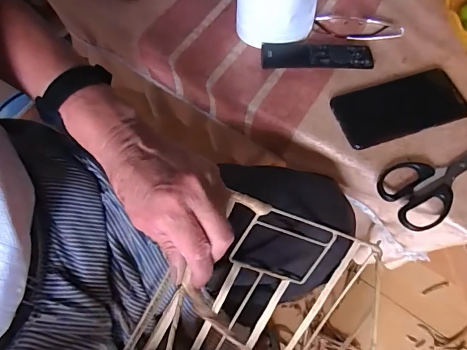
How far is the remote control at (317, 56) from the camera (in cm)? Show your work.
Edge pixels: (260, 55), (372, 55)
Actual size across the line of sight ≈ 15.1 cm
Apparent size = 372 - 260 = 112 px
Focal length ≈ 390 px
Depth = focal length · actual size / apparent size = 390 · 15.1 / 112 = 52.6 cm
